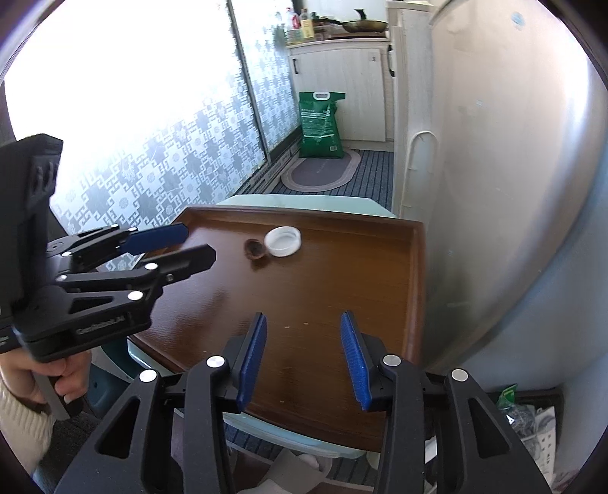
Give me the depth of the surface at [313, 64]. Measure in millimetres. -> 992 mm.
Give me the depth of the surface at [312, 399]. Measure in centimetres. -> About 11.9 cm from the camera.
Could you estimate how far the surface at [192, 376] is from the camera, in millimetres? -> Depth: 67 mm.
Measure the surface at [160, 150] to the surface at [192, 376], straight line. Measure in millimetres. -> Looks like 680 mm.
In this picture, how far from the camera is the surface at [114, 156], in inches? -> Roughly 15.4 in from the viewpoint.
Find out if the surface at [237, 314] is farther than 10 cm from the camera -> Yep
